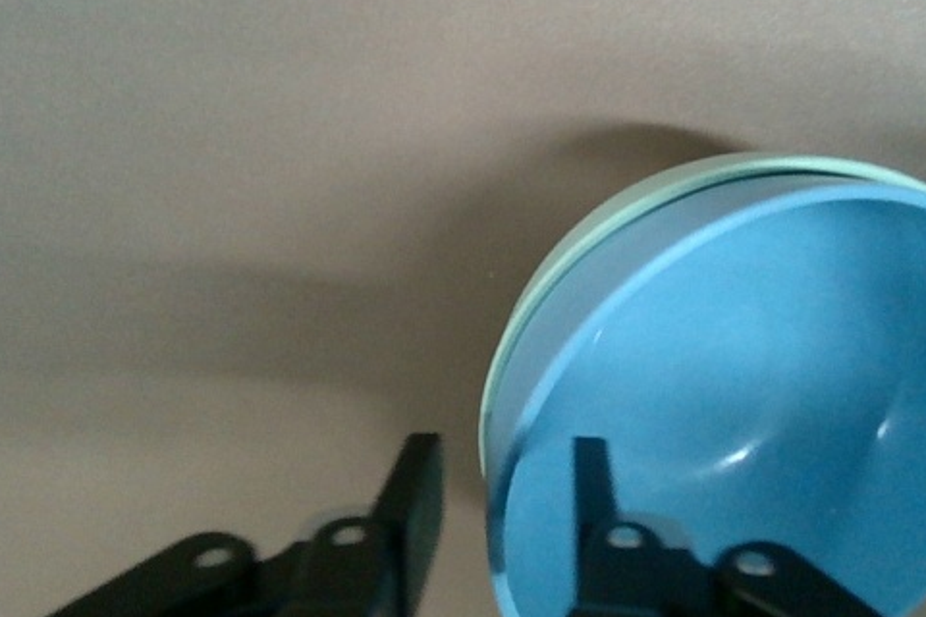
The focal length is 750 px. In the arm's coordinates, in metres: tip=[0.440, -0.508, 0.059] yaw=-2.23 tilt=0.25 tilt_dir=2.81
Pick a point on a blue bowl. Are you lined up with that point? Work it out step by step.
Blue bowl: pixel (797, 346)
Where the gripper would land: (505, 506)
Gap right in the image ≈ 0.083 m
Gap up in the image ≈ 0.012 m
Image right, in the arm's axes = (cos(yaw), sin(yaw)) = (cos(-2.23), sin(-2.23)) = (-0.612, -0.790)
Image up, in the arm's axes = (-sin(yaw), cos(yaw)) = (0.790, -0.612)
Move = gap right × image right + gap up × image up = 0.083 × (-0.612, -0.790) + 0.012 × (0.790, -0.612) = (-0.041, -0.073) m
New position = tip + move = (0.440, -0.508) + (-0.041, -0.073) = (0.399, -0.581) m
Distance to move = √((-0.041)² + (-0.073)²) = 0.084 m
Lined up (within 0.02 m)? 0.084 ≥ 0.02, so no
